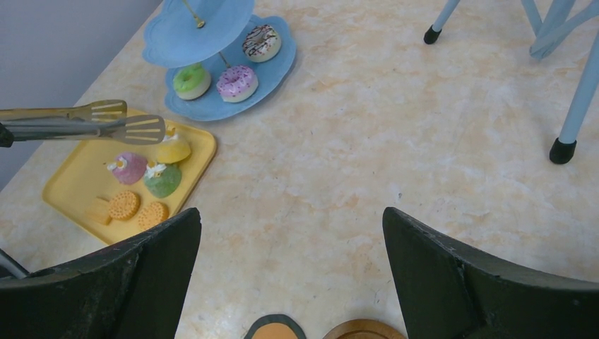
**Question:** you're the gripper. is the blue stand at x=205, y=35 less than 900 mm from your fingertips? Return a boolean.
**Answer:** True

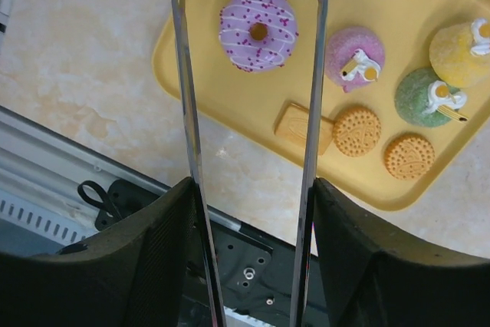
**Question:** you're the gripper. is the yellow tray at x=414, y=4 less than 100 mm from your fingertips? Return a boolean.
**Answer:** False

